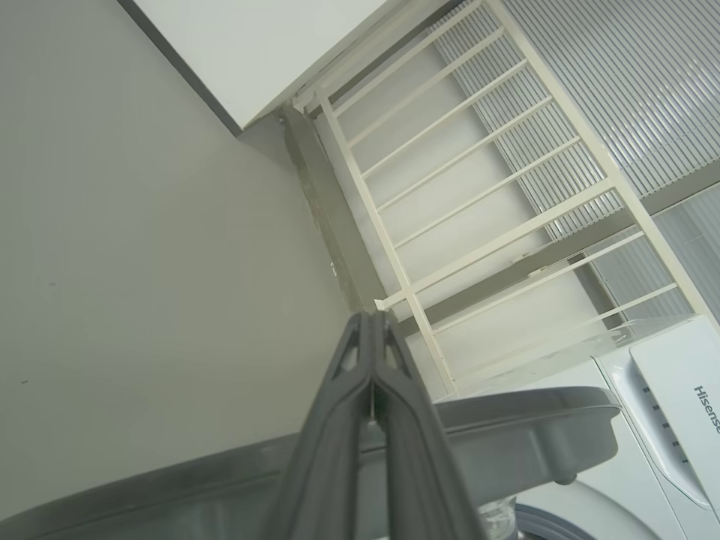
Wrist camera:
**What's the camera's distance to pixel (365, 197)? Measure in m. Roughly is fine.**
Around 1.5 m.

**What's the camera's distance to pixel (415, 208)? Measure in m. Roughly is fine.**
Around 1.5 m.

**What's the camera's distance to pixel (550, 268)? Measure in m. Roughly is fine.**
Around 1.2 m.

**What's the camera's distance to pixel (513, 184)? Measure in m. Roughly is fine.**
Around 1.3 m.

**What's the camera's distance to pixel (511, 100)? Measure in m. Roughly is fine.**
Around 1.3 m.

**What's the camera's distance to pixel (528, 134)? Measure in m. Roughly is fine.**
Around 1.3 m.

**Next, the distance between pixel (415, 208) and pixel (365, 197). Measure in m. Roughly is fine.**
It's about 0.2 m.

